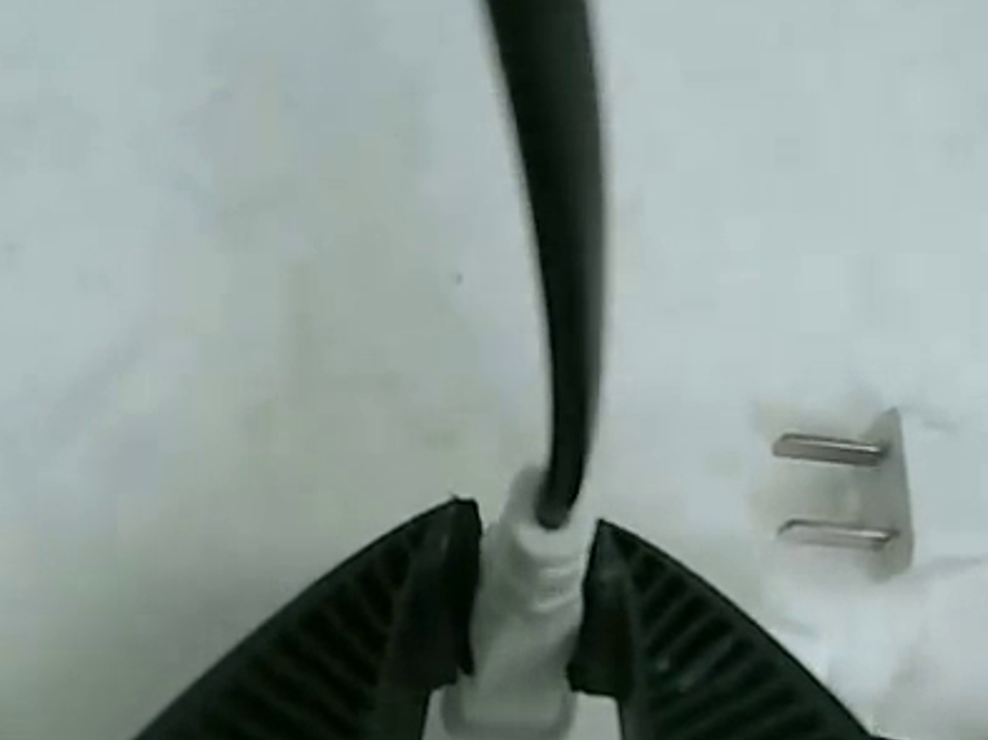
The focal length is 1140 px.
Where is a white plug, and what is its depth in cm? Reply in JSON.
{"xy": [951, 500], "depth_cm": 16.1}
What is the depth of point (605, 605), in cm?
12.0
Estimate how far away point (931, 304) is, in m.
0.172
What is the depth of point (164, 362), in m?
0.170
